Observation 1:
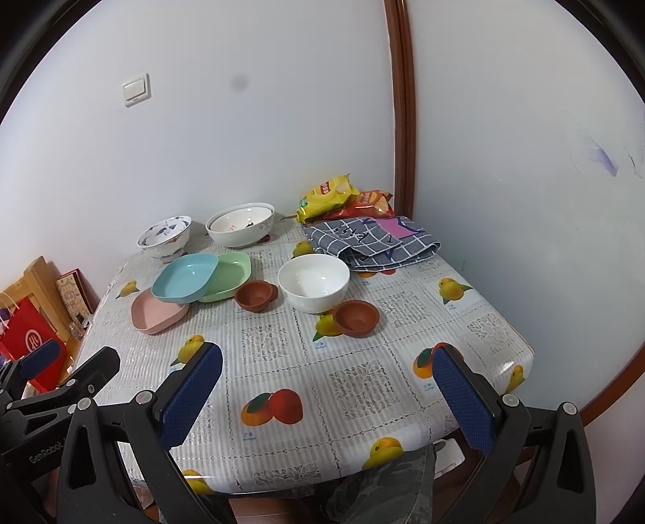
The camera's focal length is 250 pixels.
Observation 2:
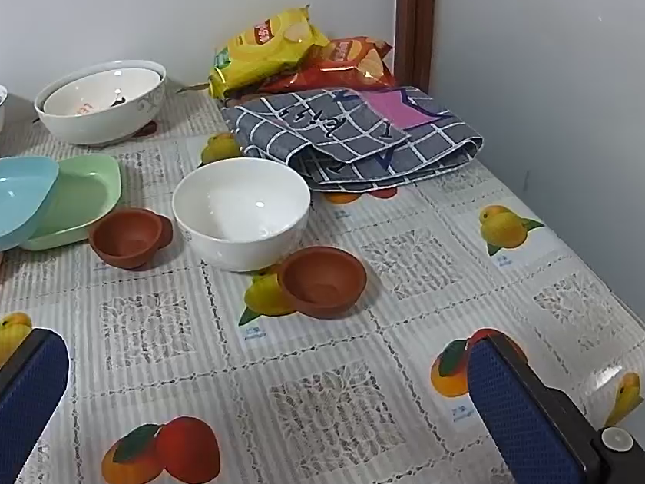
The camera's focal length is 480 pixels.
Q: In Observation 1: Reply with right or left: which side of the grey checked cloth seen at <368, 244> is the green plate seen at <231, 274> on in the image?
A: left
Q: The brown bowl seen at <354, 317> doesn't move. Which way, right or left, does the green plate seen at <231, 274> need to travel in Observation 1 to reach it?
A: right
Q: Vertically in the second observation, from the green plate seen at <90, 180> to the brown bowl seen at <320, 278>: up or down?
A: down
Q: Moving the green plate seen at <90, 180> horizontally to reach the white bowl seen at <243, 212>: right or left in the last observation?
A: right
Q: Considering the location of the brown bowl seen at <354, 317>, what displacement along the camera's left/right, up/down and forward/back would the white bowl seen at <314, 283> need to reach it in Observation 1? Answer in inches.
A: right: 2.7; down: 2.2; back: 2.4
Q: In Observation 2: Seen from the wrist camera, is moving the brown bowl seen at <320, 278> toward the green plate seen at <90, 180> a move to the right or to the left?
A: left
